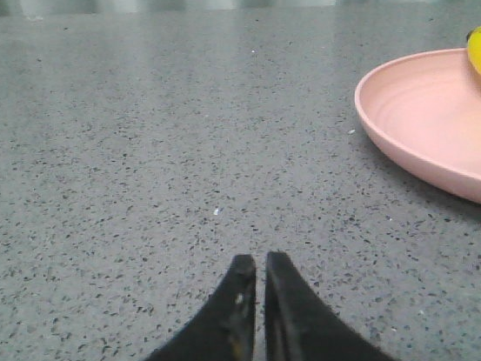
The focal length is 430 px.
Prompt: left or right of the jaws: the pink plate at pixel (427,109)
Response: right

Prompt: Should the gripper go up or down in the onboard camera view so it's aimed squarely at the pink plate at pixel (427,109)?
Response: up

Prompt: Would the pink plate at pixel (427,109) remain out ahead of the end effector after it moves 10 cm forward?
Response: Yep

